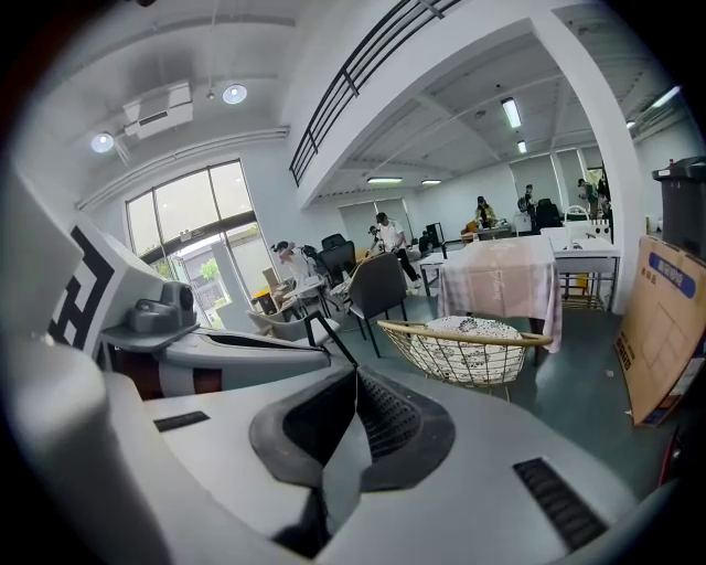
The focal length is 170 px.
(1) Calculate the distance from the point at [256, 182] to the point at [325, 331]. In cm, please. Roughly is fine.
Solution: 443
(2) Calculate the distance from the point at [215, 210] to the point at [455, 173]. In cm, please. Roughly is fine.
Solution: 726
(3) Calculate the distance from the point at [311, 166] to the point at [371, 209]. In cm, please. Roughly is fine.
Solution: 279
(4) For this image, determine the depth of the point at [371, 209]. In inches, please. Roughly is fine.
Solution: 210
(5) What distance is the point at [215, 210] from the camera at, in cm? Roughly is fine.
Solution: 331
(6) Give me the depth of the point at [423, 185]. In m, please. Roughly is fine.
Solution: 5.63
